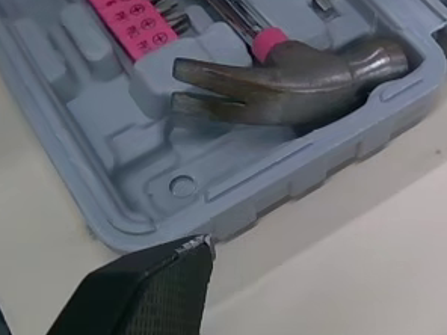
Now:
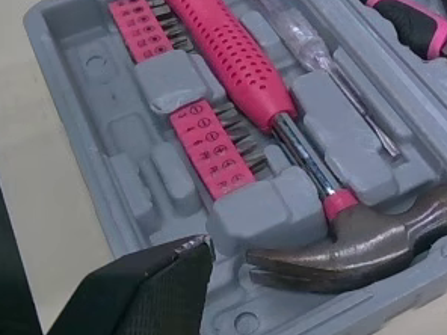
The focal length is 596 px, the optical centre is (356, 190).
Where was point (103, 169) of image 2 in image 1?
[6, 34]
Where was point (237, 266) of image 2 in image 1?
[168, 130]
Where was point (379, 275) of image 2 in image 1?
[319, 120]
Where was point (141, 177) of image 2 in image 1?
[51, 43]
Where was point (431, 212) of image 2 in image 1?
[367, 61]
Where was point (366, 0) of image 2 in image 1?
out of view
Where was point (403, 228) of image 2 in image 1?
[340, 78]
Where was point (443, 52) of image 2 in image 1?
out of view
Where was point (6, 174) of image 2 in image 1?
out of view
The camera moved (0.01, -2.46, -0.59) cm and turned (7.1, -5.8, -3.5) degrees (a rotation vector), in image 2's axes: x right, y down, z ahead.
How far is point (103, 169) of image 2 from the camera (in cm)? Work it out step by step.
In image 1: (6, 34)
Lens distortion: small
Corrected for the turn = (6, 34) rotated by (-7.1, 5.8, 3.5) degrees = (97, 99)
Disparity in y = 99 − 169 = -70 px
Pixels from centre = 99 − 190 = -91 px
Depth = (focal length × move down − pixels from centre × move ahead) / disparity = (596 × (-2.46) − (-91) × (-0.59)) / (-70) = (-1466.16 − 53.69) / (-70) = -1519.85 / (-70) = 21.7 cm
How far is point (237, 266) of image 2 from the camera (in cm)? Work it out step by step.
In image 1: (168, 130)
Lens distortion: small
Corrected for the turn = (168, 130) rotated by (-7.1, 5.8, 3.5) degrees = (235, 195)
Disparity in y = 195 − 266 = -71 px
Pixels from centre = 195 − 190 = 5 px
Depth = (focal length × move down − pixels from centre × move ahead) / disparity = (596 × (-2.46) − 5 × (-0.59)) / (-71) = (-1466.16 − (-2.95)) / (-71) = -1463.21 / (-71) = 20.6 cm
